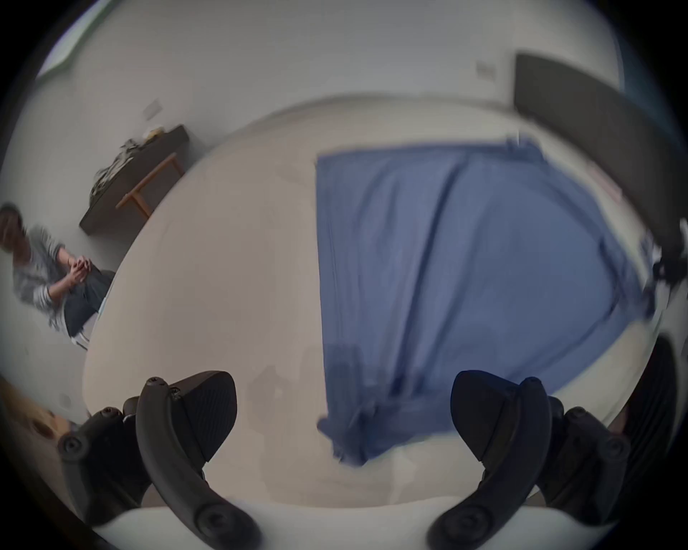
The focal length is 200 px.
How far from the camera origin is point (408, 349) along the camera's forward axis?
168 millimetres

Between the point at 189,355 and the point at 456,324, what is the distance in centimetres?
30.6

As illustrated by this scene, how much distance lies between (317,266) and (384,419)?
6.80 inches

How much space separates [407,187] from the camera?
293 millimetres

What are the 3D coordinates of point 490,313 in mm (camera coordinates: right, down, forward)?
(146, 37, 169)

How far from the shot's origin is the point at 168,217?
429 mm

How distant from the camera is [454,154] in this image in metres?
0.343

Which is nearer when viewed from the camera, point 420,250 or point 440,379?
point 440,379

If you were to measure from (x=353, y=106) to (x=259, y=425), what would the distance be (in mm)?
1037

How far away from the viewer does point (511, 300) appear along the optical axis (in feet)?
0.554

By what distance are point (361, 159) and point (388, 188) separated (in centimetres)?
12.3

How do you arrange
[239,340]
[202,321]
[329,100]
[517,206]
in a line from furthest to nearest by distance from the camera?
[329,100], [517,206], [202,321], [239,340]

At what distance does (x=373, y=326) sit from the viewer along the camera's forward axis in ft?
0.611

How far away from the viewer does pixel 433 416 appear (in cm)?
13.0

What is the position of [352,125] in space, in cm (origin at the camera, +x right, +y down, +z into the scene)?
(2.4, -46.1, 51.4)

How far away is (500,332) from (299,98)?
54.08 inches

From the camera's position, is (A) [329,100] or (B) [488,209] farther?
(A) [329,100]

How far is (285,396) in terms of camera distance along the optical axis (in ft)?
0.532

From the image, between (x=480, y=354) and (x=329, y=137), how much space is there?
581 mm

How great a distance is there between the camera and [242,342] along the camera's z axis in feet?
0.646

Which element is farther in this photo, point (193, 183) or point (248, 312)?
point (193, 183)

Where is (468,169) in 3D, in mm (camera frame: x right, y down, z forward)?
(234, -201, 307)

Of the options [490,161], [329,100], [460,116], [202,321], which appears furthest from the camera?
[329,100]
